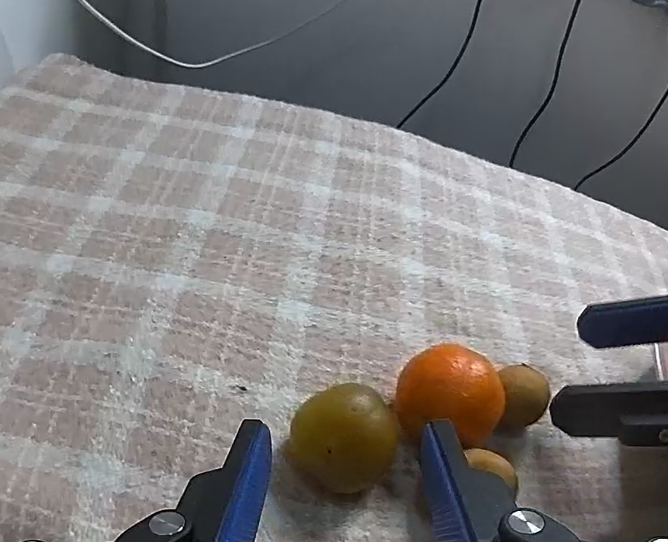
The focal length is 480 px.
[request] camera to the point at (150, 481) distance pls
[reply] 0.122 m
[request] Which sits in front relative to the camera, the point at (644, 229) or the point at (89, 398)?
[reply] the point at (89, 398)
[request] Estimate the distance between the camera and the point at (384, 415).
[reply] 0.134 m
